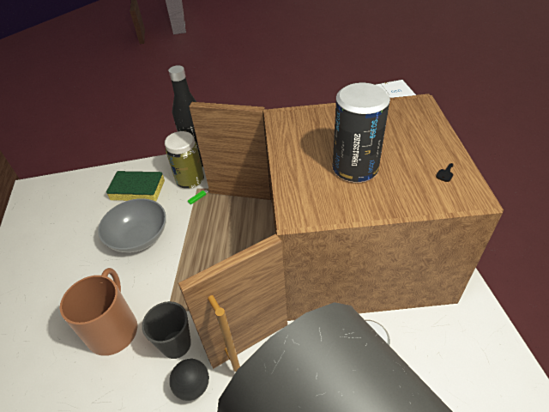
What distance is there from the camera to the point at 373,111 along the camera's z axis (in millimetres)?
506

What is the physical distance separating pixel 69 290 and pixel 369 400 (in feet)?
1.889

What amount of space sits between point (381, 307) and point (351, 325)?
49.8cm

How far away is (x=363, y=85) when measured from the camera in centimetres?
54.1

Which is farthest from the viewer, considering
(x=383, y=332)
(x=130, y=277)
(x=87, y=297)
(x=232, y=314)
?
(x=130, y=277)

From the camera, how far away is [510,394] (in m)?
0.599

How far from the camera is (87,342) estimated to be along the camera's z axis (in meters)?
0.646

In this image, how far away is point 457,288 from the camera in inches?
26.26

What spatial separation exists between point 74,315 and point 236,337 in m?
0.259

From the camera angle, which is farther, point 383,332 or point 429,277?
point 429,277

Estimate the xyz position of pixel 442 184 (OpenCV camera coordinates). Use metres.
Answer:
(0.231, -0.029, 0.581)

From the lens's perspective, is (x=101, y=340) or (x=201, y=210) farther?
(x=201, y=210)

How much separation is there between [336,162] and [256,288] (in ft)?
0.671

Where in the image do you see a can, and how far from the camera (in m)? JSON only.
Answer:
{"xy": [359, 131], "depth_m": 0.526}

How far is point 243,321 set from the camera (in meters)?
0.605

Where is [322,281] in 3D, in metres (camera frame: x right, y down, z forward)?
(0.070, 0.112, 0.621)

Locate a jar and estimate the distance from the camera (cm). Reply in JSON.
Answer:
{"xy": [184, 160], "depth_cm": 86.6}

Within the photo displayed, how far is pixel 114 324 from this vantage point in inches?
24.97

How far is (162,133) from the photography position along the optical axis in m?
2.420

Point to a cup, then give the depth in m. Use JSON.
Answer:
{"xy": [167, 327], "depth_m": 0.679}

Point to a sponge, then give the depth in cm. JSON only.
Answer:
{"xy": [135, 185], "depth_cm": 90.8}
